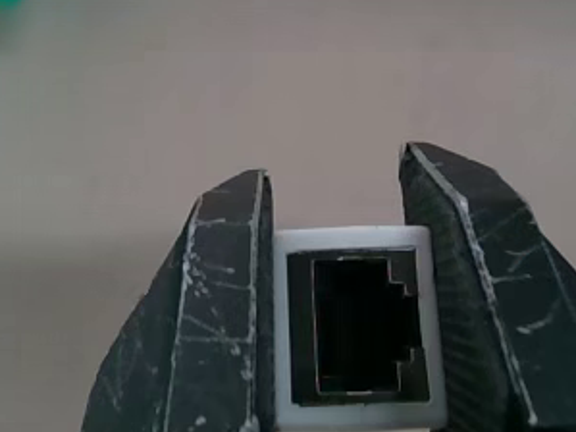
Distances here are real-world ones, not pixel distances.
The spot at [316, 423] lies at a distance from the spot at [259, 265] of about 1.7 centimetres.
The camera sees the spot at [183, 56] at a depth of 15.8 centimetres.
The camera is separated from the spot at [324, 363] by 7.9 centimetres.
